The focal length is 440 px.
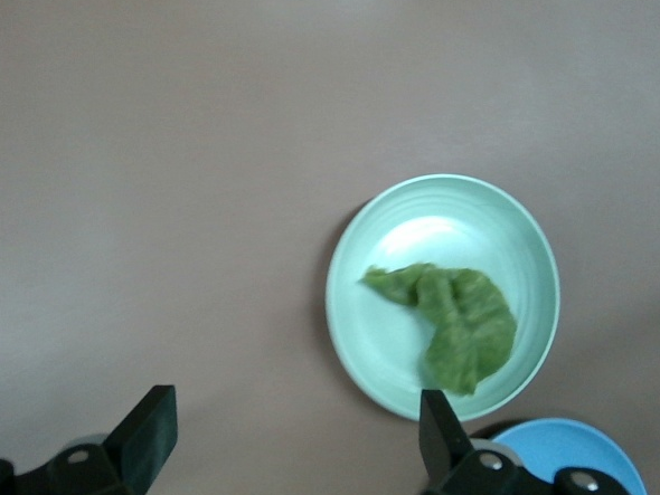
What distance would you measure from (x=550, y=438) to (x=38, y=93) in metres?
0.496

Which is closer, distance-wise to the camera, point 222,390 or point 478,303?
point 222,390

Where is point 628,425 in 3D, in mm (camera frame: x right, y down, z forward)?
(274, 164, 398)

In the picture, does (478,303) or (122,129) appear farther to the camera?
(478,303)

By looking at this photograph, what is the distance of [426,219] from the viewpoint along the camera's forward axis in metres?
0.367

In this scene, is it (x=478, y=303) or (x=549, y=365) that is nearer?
(x=478, y=303)

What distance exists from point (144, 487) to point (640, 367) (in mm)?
444

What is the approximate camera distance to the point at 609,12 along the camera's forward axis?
16.34 inches

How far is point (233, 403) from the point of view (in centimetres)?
33.6

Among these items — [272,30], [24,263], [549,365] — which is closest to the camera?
[24,263]

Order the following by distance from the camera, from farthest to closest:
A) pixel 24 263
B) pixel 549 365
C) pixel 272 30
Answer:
pixel 549 365, pixel 272 30, pixel 24 263

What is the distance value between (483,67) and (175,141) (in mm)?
276

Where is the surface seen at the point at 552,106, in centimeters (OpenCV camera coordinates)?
(20.5, -13.0, 39.9)

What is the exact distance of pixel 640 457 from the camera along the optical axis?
1.307ft

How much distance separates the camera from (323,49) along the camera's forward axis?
0.362 metres

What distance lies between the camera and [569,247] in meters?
0.396

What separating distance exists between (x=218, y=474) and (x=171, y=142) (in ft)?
0.853

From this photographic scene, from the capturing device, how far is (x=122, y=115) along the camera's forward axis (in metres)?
0.331

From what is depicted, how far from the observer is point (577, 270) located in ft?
1.301

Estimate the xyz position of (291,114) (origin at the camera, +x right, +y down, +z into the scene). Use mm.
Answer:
(-32, -109, 355)

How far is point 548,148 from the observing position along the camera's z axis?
39.7 centimetres

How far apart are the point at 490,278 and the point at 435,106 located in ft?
0.516

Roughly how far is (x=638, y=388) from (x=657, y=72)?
0.998 feet
